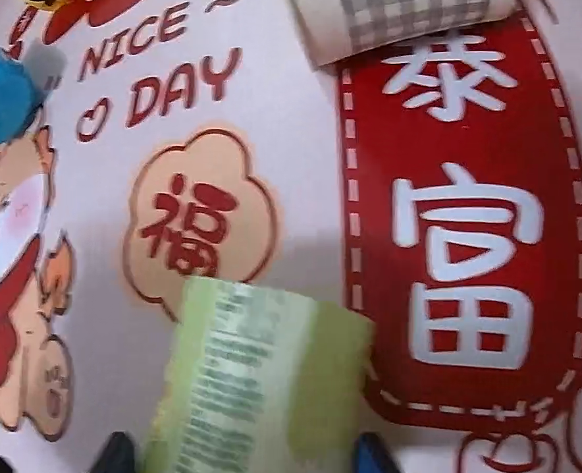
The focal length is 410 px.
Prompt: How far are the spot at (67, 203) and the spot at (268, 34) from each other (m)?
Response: 0.147 metres

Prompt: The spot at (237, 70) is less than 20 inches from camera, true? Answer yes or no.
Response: yes

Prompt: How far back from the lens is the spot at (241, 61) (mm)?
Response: 186 millimetres

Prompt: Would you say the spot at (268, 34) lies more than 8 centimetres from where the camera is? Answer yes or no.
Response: yes

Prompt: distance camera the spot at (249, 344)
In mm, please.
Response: 91 millimetres

